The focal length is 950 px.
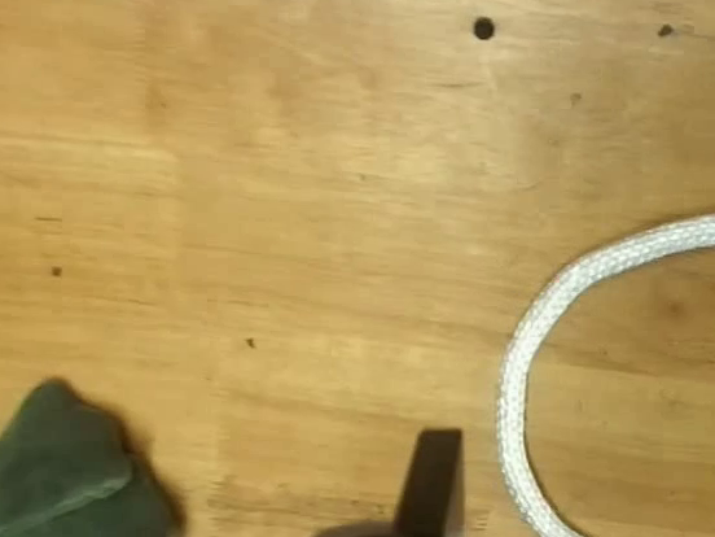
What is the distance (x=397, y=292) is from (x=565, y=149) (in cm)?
10.1

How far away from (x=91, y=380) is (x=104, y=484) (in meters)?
0.05

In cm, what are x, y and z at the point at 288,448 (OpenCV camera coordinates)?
(-3.2, 8.7, 46.9)

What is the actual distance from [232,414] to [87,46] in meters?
0.18

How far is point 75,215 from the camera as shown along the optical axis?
0.47m

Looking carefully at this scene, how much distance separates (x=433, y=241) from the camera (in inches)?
17.13

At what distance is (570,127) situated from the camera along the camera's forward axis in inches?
16.24

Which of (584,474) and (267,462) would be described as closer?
(584,474)

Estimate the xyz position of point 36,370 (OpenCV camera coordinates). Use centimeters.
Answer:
(-14.8, 4.9, 48.5)

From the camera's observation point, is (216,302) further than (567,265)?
Yes

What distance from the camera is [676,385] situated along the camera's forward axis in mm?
422

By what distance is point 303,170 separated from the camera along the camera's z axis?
1.447 ft

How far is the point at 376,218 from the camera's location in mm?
438

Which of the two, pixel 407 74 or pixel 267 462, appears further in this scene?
pixel 267 462

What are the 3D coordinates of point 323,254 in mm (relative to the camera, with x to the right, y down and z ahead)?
(-14, -6, 447)

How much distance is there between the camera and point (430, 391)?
1.472 ft

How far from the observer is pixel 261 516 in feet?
1.57

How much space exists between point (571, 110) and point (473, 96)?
0.04 m

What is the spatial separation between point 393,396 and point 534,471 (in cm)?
7.7

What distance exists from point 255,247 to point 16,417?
5.35 inches

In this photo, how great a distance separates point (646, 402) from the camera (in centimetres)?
42.7
